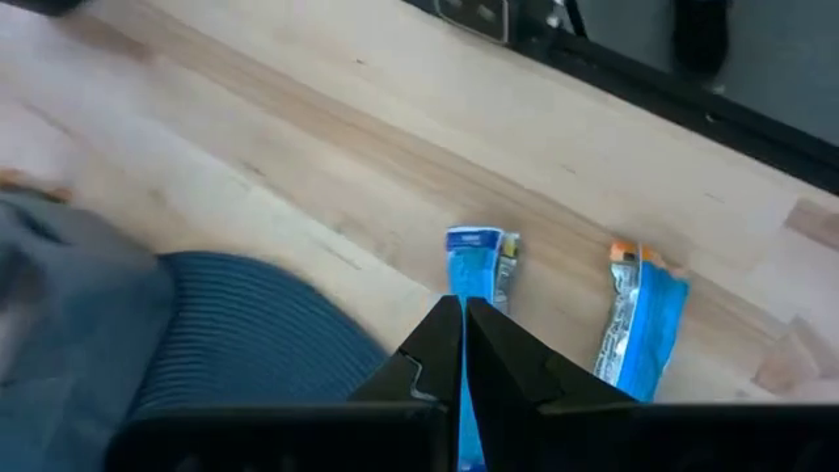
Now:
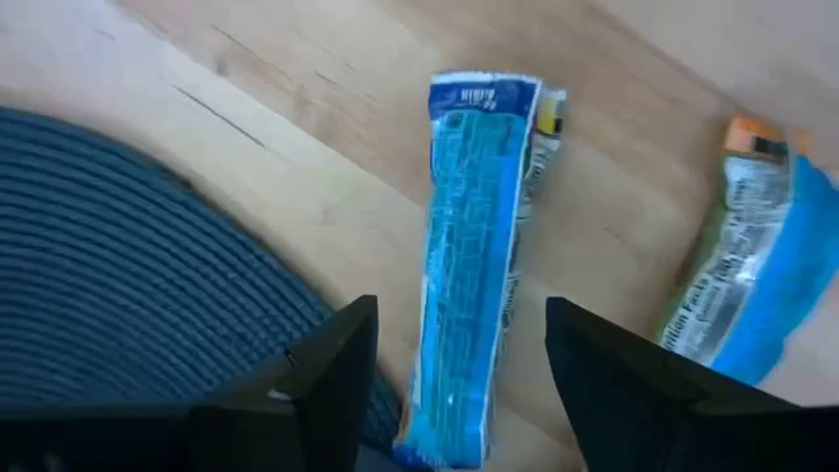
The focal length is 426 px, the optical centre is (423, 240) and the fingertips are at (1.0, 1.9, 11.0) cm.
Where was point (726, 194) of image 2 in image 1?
[615, 284]
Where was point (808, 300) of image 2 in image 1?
[664, 341]
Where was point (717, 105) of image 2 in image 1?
[604, 236]
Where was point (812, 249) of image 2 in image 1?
[657, 312]
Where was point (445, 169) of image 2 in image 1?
[454, 278]
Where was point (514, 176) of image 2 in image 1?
[489, 280]
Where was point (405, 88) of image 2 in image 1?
[434, 236]
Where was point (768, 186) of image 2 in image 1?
[630, 279]
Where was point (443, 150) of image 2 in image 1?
[453, 267]
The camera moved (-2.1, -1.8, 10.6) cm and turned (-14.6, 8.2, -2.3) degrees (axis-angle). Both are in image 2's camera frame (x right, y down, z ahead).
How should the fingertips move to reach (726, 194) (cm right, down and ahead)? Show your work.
Match in image 1: (615, 284)
Lens distortion: small
Corrected for the turn = (615, 284) rotated by (14.6, -8.2, 2.3) degrees = (546, 181)
Disparity in x = 546 - 726 = -180 px
Pixels from centre = 546 - 423 = 123 px
Depth = (focal length · move right - pixels from centre · move ahead) / disparity = (426 · (-2.1) - 123 · 10.6) / (-180) = (-894.6 - 1303.8) / (-180) = -2198.4 / (-180) = 12.2 cm
Right of the camera = (x - centre x) · depth / focal length = (726 - 423) · 12.2 / 426 = 8.7 cm
Down from the camera = (y - centre y) · depth / focal length = (194 - 240) · 12.2 / 426 = -1.3 cm
From the fingertips = (right, down, depth) - fingertips = (8.7, -1.3, 12.2) - (1.0, 1.9, 11.0) = (7.7, -3.2, 1.2) cm
Between the fingers? no
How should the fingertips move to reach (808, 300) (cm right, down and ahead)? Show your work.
Match in image 1: (664, 341)
Lens distortion: small
Corrected for the turn = (664, 341) rotated by (14.6, -8.2, 2.3) degrees = (582, 235)
Disparity in x = 582 - 808 = -226 px
Pixels from centre = 582 - 423 = 159 px
Depth = (focal length · move right - pixels from centre · move ahead) / disparity = (426 · (-2.1) - 159 · 10.6) / (-226) = (-894.6 - 1685.4) / (-226) = -2580 / (-226) = 11.4 cm
Right of the camera ≈ 10.5 cm
Down from the camera ≈ 1.6 cm
From the fingertips = (right, down, depth) - fingertips = (10.5, 1.6, 11.4) - (1.0, 1.9, 11.0) = (9.5, -0.3, 0.4) cm
Between the fingers? no
